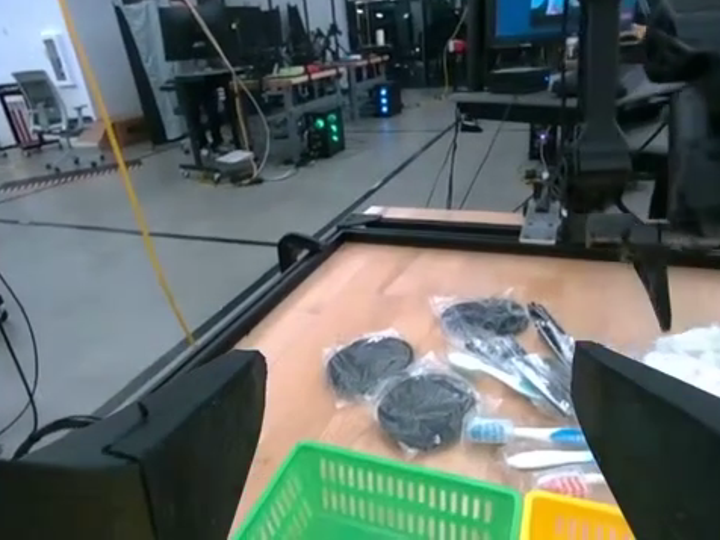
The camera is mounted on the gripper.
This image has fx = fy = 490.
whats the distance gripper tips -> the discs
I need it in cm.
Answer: About 33.1 cm
